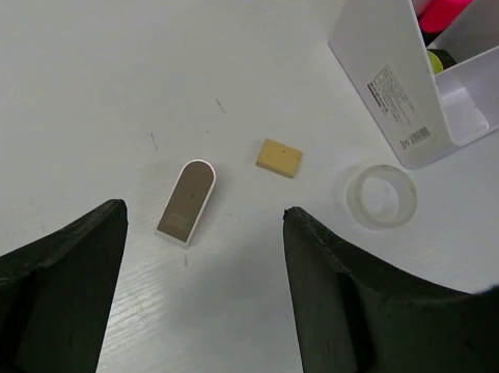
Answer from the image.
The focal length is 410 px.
- whats the distance to the block seen at (277,158) from the gripper fingers
A. 79 centimetres
B. 30 centimetres
C. 19 centimetres
D. 49 centimetres
- C
- Would the gripper have to move left or right to meet the highlighter seen at (452,0)?
A. right
B. left
- A
- Is the gripper going to be short of the highlighter seen at (452,0) even after moving 7 centimetres in the direction it points?
A. Yes
B. No
- A
